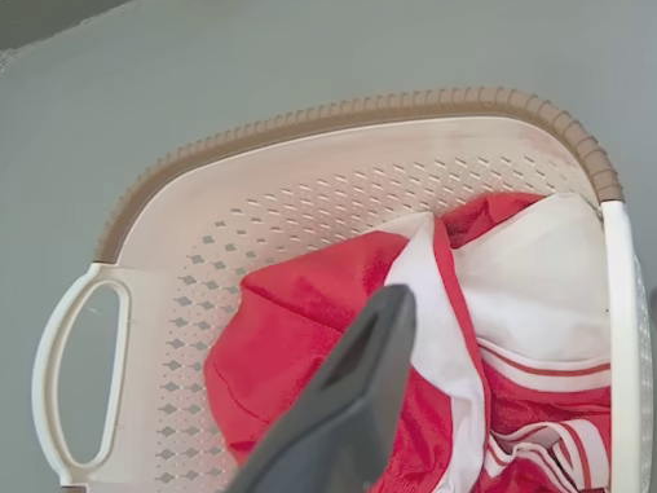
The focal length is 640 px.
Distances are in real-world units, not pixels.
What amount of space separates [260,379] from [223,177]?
107 mm

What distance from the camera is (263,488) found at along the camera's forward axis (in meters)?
0.075

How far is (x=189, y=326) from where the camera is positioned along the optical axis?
39.6 centimetres

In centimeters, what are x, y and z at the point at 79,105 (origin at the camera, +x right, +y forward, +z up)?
(-22.5, 68.2, 13.3)

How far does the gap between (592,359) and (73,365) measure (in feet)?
1.462

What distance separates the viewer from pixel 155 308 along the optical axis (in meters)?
0.383

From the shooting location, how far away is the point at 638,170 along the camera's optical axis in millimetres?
324

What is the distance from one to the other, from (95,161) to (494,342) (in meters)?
0.457

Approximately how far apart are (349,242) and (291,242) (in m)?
0.045

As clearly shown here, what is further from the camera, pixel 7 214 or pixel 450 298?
pixel 7 214

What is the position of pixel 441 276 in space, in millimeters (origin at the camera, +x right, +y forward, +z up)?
(56, 312, -15)

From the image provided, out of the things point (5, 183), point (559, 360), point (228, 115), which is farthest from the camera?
point (5, 183)

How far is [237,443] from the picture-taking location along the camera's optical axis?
1.174 feet

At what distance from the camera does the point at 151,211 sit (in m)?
0.365

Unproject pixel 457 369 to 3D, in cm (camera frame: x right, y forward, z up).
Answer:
(6.3, 30.9, -6.1)

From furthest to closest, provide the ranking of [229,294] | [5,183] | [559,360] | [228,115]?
[5,183] > [228,115] > [229,294] > [559,360]

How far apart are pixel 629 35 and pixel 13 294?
0.582 metres

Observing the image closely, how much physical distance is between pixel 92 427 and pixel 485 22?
16.58 inches

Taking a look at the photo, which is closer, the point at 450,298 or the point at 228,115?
the point at 450,298

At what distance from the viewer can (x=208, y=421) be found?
1.293 feet

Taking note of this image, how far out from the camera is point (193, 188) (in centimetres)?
35.8

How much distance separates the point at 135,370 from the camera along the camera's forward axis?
372 millimetres
